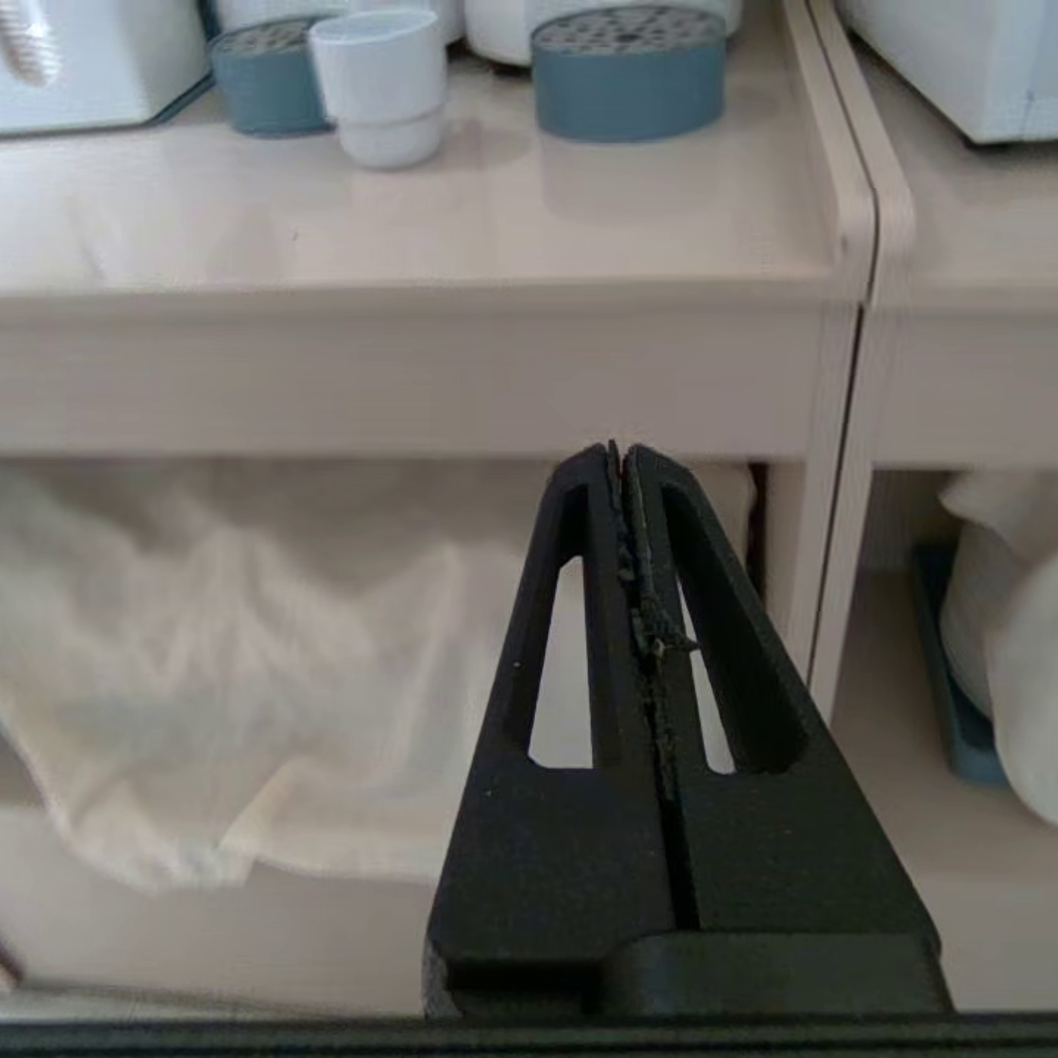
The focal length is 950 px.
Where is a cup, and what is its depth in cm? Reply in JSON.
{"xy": [378, 80], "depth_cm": 52.1}
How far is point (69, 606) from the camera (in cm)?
80.1
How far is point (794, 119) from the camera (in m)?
0.56
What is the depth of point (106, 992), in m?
1.07
